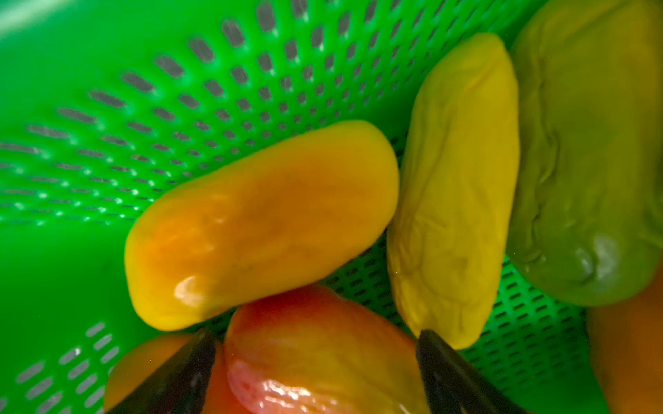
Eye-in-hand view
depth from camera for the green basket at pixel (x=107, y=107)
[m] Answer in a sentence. Measured from the camera, the green basket at pixel (x=107, y=107) is 0.064 meters away.
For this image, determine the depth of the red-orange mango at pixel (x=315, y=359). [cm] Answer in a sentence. From where the picture was taken, the red-orange mango at pixel (x=315, y=359) is about 8.5 centimeters away.
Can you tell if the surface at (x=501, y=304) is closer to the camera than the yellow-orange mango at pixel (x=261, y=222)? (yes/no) No
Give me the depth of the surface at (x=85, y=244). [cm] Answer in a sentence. The distance from the camera to the surface at (x=85, y=244) is 10.6 centimeters.
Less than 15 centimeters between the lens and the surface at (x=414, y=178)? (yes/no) Yes
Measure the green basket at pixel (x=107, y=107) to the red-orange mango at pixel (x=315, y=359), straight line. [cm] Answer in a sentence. The estimated distance from the red-orange mango at pixel (x=315, y=359) to the green basket at pixel (x=107, y=107) is 9.9 centimeters.
